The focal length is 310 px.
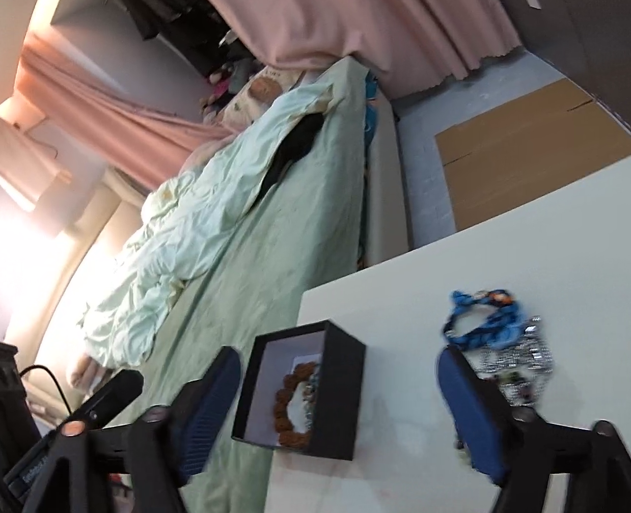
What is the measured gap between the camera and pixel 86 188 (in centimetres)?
196.3

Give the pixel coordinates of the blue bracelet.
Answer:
(483, 318)

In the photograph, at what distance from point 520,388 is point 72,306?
2281 mm

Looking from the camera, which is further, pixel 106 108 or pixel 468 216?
pixel 106 108

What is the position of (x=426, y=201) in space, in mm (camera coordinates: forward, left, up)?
(1030, -382, 193)

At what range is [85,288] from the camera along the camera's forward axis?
5.650 ft

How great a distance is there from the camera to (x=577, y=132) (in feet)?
2.22

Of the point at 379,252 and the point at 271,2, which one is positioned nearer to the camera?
the point at 379,252

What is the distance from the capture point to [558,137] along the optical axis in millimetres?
730

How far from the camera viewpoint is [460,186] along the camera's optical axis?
0.95 m

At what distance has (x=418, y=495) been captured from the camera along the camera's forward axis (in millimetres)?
169

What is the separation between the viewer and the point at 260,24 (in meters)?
1.19

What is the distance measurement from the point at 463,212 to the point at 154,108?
6.252 ft

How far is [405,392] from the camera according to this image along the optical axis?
23.5 centimetres

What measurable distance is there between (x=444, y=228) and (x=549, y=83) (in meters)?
0.84

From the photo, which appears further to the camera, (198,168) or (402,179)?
(198,168)

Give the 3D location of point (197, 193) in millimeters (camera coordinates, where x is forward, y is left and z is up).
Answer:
(1245, 498, 268)

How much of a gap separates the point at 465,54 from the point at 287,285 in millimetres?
1435
